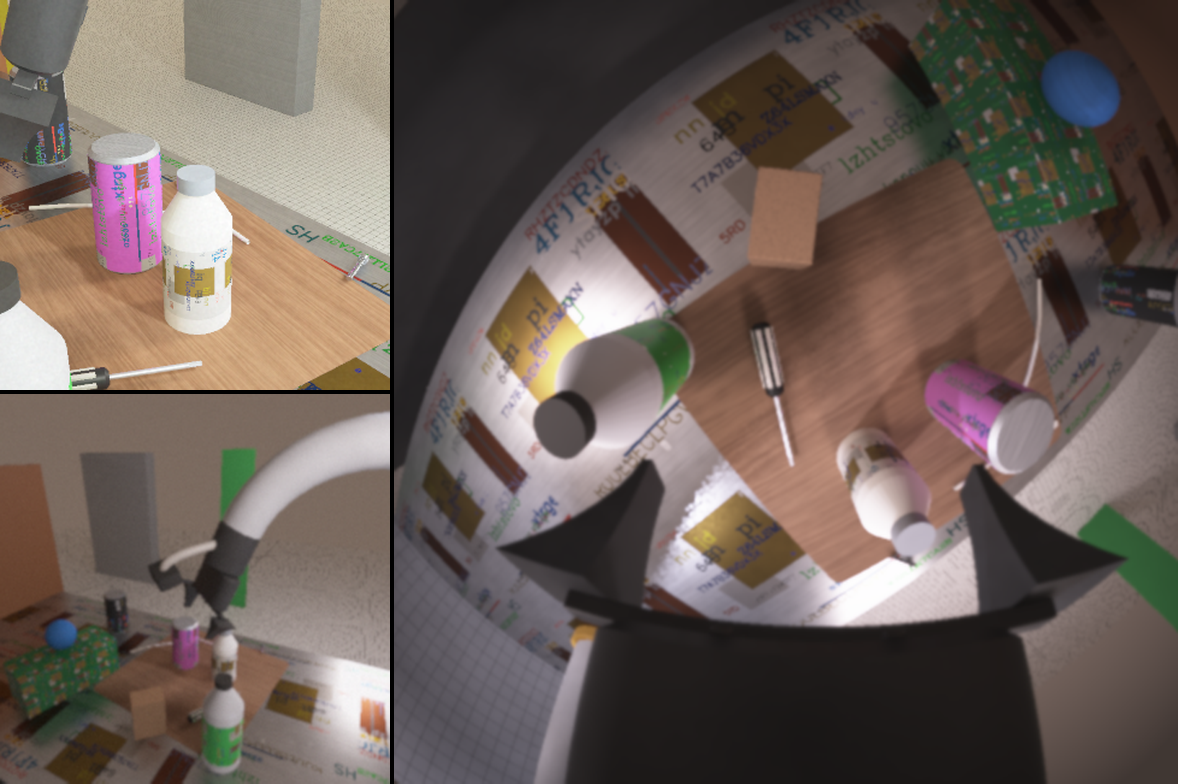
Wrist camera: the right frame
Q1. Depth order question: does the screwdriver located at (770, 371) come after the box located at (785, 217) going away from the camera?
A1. yes

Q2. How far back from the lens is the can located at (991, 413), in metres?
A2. 0.225 metres

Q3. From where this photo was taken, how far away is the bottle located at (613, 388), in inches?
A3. 6.8 inches

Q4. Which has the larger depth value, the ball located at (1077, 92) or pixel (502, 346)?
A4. pixel (502, 346)

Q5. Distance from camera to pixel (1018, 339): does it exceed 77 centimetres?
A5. no

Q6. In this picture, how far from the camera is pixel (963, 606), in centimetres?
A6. 158.6 centimetres

